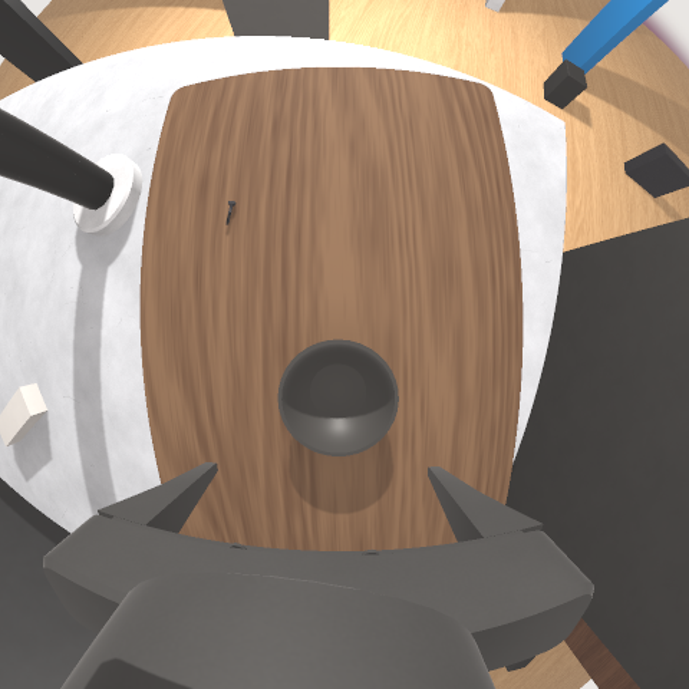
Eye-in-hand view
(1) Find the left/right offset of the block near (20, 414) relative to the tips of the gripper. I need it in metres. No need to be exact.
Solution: 0.39 left
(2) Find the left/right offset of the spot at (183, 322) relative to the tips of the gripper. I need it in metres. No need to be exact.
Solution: 0.13 left
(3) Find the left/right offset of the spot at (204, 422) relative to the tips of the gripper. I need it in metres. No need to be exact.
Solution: 0.12 left
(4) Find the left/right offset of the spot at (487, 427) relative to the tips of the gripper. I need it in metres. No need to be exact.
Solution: 0.15 right
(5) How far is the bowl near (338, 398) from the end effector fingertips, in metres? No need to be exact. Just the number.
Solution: 0.13
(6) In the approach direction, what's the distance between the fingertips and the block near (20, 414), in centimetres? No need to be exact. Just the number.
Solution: 10
